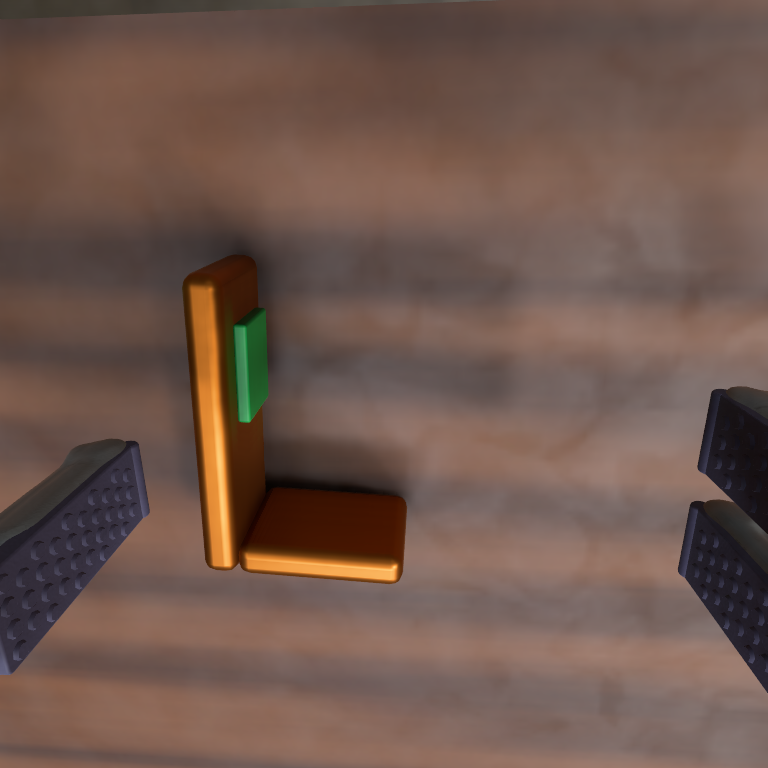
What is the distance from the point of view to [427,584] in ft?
0.747

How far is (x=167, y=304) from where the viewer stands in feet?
0.639

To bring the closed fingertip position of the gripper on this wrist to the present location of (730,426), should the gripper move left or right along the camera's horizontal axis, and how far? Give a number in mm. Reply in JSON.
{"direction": "right", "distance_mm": 60}

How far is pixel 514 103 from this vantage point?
0.544 feet

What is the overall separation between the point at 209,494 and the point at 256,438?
0.029 metres

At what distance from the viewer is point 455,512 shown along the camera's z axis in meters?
0.215

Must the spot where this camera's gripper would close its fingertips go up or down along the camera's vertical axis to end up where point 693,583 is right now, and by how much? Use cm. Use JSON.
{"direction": "down", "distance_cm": 2.2}

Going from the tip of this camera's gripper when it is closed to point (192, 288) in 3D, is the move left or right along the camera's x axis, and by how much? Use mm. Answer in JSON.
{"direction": "left", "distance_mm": 56}

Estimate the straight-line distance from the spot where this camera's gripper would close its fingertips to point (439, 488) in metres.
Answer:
0.086

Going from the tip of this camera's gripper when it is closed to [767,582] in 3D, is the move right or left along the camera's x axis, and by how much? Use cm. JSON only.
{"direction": "right", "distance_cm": 6.0}

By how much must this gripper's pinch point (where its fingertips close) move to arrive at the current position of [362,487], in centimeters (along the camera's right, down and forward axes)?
(-1.4, 1.7, 8.6)

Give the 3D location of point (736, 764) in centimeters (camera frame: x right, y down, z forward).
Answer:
(15.1, 16.3, 24.9)

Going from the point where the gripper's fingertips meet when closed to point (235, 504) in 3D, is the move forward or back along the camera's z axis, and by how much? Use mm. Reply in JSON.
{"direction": "forward", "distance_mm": 49}

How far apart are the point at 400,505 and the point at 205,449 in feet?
0.240

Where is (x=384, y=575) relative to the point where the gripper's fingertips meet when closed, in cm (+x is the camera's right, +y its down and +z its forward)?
(-0.6, 3.8, 5.0)

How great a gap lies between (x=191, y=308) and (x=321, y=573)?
8.9 centimetres

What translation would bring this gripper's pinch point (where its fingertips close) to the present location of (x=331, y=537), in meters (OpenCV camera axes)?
(-0.023, 0.028, 0.058)

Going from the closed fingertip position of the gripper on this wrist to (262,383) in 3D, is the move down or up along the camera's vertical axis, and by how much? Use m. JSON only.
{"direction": "up", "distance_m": 0.021}

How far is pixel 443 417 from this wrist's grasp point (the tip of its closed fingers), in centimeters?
7.5

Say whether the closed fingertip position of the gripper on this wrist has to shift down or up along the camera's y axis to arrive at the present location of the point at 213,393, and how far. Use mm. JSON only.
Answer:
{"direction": "up", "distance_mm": 19}
